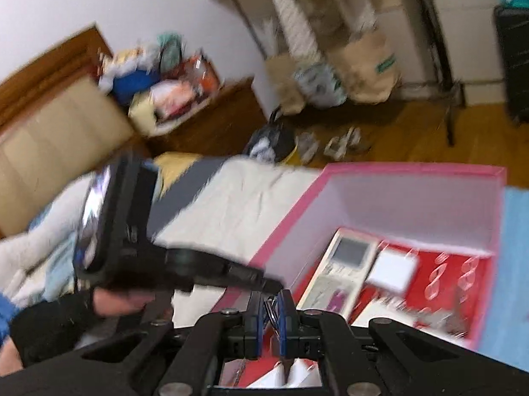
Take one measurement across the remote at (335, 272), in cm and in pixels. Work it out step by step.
Real span: about 5.4 cm
Endpoints: (318, 265), (364, 285)
Apparent span = sqrt((364 - 318)^2 + (285 - 265)^2) = 50 px
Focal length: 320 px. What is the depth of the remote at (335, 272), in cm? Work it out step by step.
Depth = focal length * real span / apparent span = 320 * 5.4 / 50 = 34.6 cm
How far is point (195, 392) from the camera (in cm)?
5.6
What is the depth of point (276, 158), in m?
1.12
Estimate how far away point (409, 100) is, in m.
1.62
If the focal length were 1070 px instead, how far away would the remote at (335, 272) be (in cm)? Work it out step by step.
Depth = focal length * real span / apparent span = 1070 * 5.4 / 50 = 115.6 cm
